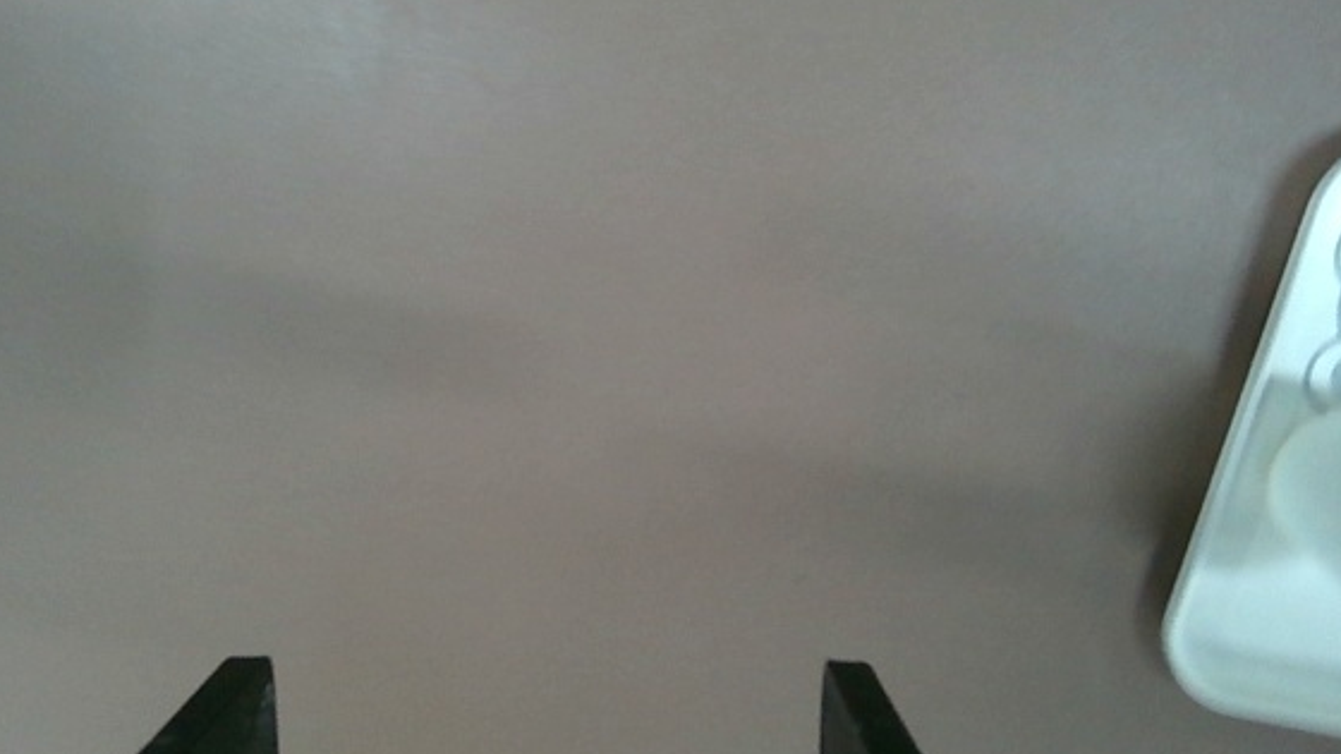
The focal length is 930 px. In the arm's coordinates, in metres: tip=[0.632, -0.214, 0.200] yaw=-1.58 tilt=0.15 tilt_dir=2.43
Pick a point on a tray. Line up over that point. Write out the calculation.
Tray: pixel (1294, 566)
Going straight down, the gripper lands at: (630, 414)
Gap right in the image: about 0.249 m
Gap up in the image: about -0.054 m
Image right, in the arm's axes = (cos(yaw), sin(yaw)) = (cos(-1.58), sin(-1.58)) = (-0.009, -1.000)
Image up, in the arm's axes = (-sin(yaw), cos(yaw)) = (1.000, -0.009)
Move = gap right * image right + gap up * image up = 0.249 * (-0.009, -1.000) + (-0.054) * (1.000, -0.009) = (-0.056, -0.249) m
Target = tip + move = (0.632, -0.214) + (-0.056, -0.249) = (0.576, -0.463) m
Length of the move = sqrt((-0.056)^2 + (-0.249)^2) = 0.255 m
Lined up before the move (within 0.02 m)? 0.255 >= 0.02, so no
